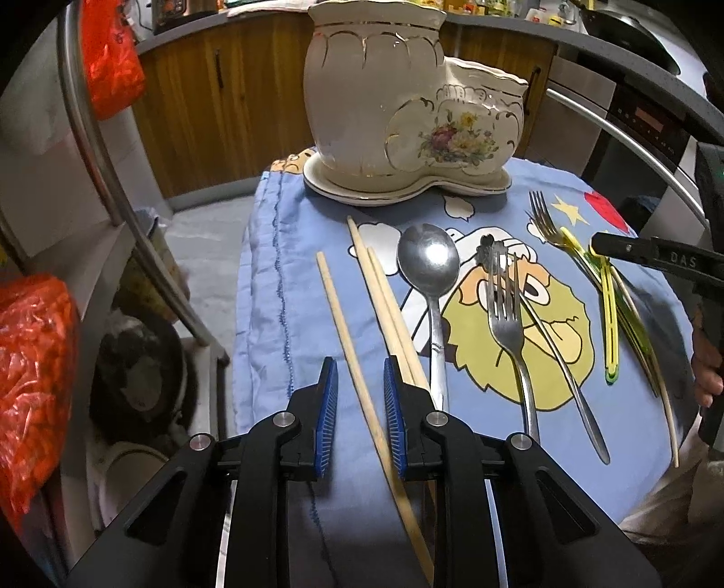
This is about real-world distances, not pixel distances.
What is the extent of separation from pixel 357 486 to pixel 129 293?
694 mm

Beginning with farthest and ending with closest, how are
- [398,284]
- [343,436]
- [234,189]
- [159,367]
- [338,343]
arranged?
1. [234,189]
2. [159,367]
3. [398,284]
4. [338,343]
5. [343,436]

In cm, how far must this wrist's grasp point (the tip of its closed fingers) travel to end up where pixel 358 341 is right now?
1.6

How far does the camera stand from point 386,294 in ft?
0.502

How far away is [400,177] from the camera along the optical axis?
181 millimetres

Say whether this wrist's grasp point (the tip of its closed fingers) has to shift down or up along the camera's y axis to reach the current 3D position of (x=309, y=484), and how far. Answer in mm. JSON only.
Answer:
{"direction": "down", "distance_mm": 41}

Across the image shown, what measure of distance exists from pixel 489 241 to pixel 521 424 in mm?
123

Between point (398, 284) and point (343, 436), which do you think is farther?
point (398, 284)

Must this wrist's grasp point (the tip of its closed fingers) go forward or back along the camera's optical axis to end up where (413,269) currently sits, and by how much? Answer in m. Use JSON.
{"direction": "forward", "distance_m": 0.032}

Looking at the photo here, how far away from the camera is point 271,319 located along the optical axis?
0.139m

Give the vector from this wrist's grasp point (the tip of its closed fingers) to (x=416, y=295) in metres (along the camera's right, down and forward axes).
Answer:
(0.031, -0.037, 0.028)

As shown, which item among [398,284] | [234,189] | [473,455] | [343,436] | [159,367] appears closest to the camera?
[473,455]

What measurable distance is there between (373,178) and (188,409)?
0.551m

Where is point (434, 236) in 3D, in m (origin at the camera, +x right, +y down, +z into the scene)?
(0.046, -0.040, 0.171)

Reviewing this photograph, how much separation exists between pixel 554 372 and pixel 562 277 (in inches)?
3.43

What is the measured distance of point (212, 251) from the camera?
874 millimetres

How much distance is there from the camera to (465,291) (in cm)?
16.2

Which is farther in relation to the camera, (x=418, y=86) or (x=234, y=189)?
(x=234, y=189)

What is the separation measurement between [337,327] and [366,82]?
0.133m

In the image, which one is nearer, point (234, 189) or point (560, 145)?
point (560, 145)

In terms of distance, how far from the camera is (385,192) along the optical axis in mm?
185

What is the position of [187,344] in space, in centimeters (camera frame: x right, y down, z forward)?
(-39.8, 10.5, 53.8)

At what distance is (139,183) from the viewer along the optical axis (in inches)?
28.18

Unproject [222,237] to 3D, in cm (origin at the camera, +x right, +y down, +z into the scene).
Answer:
(-51.3, -22.4, 91.5)

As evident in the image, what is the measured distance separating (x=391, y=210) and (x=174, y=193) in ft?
3.788

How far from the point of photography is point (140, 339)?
0.461 meters

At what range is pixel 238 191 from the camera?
3.380ft
